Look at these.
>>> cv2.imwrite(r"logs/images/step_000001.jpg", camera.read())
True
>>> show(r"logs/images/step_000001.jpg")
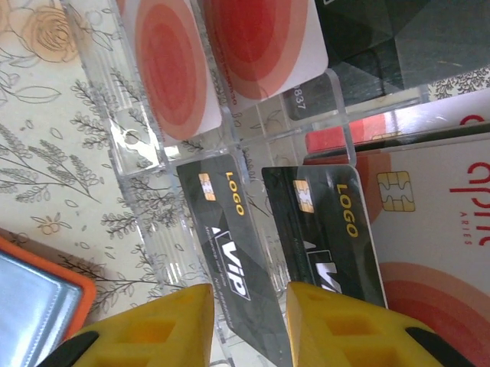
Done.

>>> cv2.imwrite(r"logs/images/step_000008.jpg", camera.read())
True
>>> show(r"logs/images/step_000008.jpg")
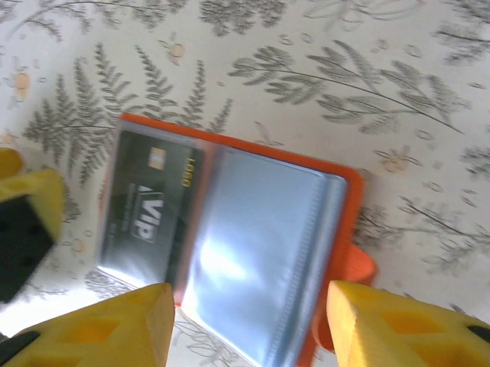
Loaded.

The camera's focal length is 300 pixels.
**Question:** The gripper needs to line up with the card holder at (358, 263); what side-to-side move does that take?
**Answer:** Probably 1.9 in to the right.

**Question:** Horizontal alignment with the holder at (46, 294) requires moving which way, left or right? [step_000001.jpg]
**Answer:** It's left for the holder at (46, 294).

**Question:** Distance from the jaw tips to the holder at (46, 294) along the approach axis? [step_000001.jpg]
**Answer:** 1.6 in.

